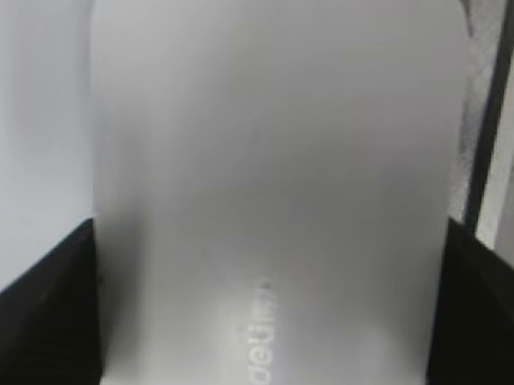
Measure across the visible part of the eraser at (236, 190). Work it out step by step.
Real size ≈ 6.0 cm
Edge pixels: (99, 190), (448, 190)
Size in pixels = 448 - 99 = 349 px
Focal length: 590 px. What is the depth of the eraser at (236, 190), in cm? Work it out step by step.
Distance from the camera = focal length · real size / size in pixels = 590 · 6.0 / 349 = 10.1 cm
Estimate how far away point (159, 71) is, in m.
0.10
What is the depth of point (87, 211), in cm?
15.7
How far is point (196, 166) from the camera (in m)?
0.10
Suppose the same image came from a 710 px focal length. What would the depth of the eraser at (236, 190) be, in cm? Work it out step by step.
Distance from the camera = focal length · real size / size in pixels = 710 · 6.0 / 349 = 12.2 cm
